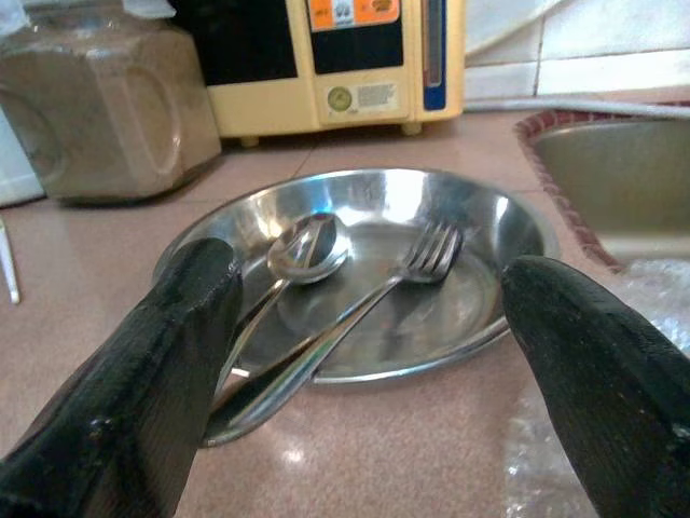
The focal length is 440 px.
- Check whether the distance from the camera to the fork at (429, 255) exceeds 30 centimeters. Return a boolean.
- false
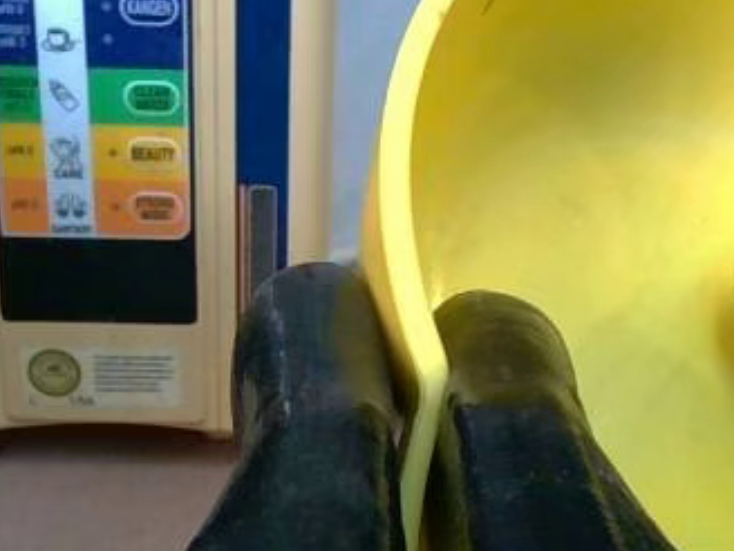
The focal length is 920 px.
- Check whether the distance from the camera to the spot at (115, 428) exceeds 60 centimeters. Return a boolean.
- false
